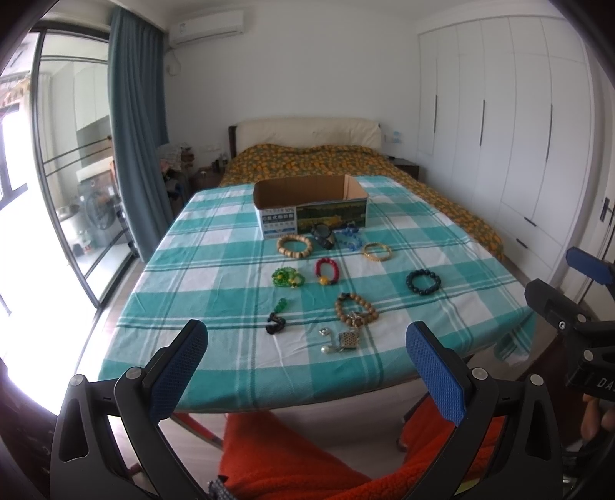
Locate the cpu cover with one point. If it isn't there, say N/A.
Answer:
N/A
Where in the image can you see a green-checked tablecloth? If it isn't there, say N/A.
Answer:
(215, 277)
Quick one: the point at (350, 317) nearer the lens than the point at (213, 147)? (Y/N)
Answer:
Y
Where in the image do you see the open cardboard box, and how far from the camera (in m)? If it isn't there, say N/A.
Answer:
(311, 206), 0.55 m
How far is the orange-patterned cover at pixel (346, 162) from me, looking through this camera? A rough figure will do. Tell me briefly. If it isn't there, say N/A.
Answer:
Close to 2.26 m.
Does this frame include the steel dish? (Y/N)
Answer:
N
